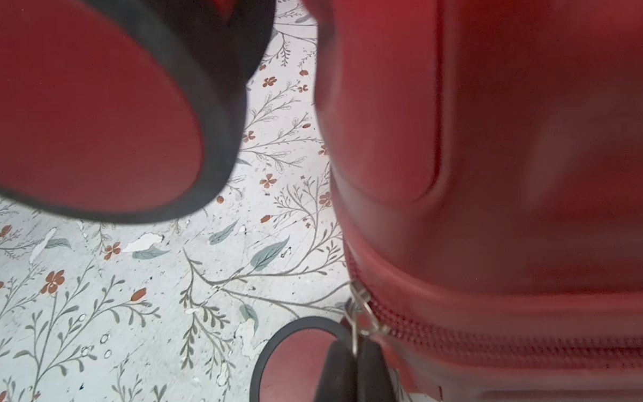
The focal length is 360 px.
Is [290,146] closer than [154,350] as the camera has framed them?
No

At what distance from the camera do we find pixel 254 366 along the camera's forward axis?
0.229 metres

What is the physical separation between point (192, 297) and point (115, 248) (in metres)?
0.092

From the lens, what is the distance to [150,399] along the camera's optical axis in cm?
23.6

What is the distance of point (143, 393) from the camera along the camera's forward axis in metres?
0.240

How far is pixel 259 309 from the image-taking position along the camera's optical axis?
0.248 meters

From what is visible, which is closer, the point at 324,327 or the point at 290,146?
the point at 324,327

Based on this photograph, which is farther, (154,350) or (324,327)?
(154,350)

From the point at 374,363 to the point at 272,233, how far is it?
0.199 meters

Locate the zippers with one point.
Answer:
(623, 348)

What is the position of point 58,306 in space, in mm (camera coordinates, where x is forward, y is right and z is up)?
(293, -192, -70)

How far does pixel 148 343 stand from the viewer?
257 mm

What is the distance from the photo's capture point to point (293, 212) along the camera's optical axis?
285 millimetres

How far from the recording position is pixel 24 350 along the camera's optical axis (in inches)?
11.00

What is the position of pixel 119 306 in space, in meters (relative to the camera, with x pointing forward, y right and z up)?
(0.279, -0.142, -0.068)

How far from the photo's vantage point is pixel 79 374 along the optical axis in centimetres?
25.8

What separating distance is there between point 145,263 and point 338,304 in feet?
0.516

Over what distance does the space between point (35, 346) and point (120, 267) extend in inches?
2.60
